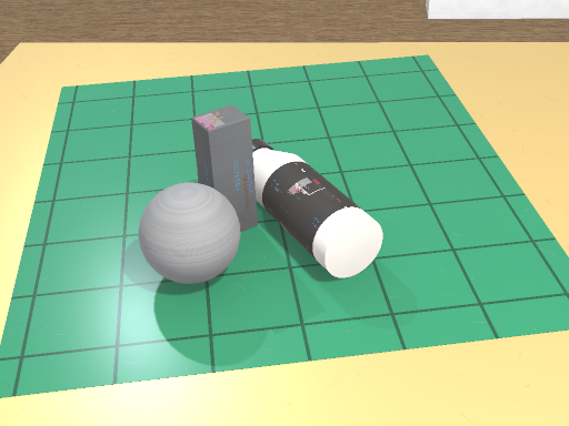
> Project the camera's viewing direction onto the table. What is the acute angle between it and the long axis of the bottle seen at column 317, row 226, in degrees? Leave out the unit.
29
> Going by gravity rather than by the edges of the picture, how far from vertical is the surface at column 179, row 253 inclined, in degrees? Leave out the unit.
14
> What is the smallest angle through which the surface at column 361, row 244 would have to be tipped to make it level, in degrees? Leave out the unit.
90
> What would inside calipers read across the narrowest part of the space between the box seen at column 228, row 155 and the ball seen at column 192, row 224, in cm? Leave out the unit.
0.5
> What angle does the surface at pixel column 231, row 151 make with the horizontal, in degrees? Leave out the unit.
90
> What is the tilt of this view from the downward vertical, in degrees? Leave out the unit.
55
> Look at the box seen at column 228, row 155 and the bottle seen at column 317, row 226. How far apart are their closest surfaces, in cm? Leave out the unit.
0.4
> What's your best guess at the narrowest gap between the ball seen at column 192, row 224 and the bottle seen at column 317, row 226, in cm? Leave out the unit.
3.4
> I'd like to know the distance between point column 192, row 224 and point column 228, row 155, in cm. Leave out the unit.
6.8
